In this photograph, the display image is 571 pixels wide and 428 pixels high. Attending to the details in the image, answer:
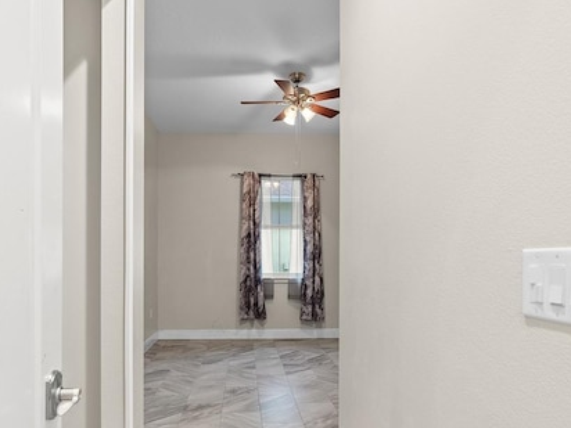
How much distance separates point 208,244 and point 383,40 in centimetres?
535

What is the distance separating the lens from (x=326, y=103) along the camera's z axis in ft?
18.4

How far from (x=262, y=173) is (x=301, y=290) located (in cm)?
165

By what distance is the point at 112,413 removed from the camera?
2023mm

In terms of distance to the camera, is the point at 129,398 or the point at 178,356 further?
the point at 178,356

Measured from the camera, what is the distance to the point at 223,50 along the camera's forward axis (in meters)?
4.14

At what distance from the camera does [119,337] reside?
6.69 feet

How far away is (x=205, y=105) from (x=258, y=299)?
259 centimetres

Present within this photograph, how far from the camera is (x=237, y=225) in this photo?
270 inches

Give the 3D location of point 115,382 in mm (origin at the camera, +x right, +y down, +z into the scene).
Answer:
(-697, 694, 2024)

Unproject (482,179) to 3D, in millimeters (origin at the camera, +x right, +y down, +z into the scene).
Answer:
(390, -67, 1046)

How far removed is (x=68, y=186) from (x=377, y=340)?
145 cm

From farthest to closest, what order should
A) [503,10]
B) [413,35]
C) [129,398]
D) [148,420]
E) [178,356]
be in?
[178,356] → [148,420] → [129,398] → [413,35] → [503,10]

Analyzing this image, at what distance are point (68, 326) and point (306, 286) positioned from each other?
4.79 metres

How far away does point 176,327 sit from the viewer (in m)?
6.67

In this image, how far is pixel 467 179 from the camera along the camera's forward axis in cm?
111

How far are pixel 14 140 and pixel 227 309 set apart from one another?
615 centimetres

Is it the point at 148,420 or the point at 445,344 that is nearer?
the point at 445,344

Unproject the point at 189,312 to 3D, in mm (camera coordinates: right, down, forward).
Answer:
(-1293, 1320, 6717)

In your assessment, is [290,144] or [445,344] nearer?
[445,344]

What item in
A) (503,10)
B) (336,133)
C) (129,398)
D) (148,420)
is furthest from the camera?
(336,133)

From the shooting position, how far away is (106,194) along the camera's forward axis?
81.4 inches

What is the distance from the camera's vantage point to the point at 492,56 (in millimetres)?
1020
